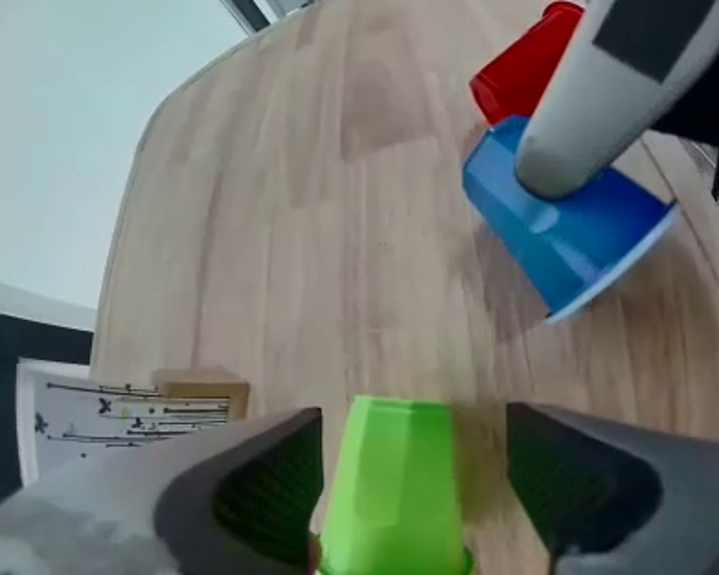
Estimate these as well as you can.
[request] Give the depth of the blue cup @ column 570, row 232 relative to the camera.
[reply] The blue cup @ column 570, row 232 sits about 2.7 inches away.
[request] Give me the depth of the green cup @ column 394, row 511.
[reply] About 3.4 inches from the camera.
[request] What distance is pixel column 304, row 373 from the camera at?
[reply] About 7.0 inches.
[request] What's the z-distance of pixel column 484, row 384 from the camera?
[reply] 5.2 inches from the camera.
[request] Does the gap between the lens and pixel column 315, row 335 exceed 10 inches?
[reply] no
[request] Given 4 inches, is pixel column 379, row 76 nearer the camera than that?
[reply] no
